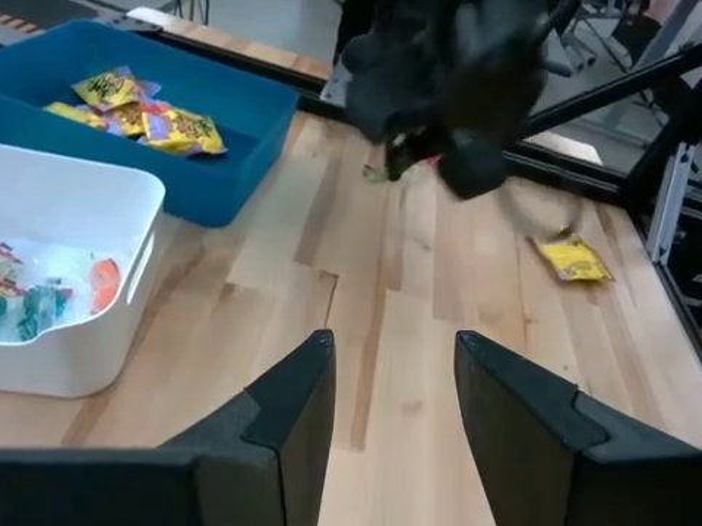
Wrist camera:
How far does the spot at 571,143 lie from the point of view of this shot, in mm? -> Depth: 768 mm.
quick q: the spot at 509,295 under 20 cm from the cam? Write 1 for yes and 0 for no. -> 0
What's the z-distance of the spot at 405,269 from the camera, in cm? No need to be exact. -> 45 cm.
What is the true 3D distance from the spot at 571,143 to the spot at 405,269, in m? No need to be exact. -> Roughly 0.49 m in a straight line.
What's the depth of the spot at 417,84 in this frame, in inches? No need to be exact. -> Somewhere near 14 in.
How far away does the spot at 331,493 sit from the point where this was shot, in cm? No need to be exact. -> The camera is 28 cm from the spot at 331,493.
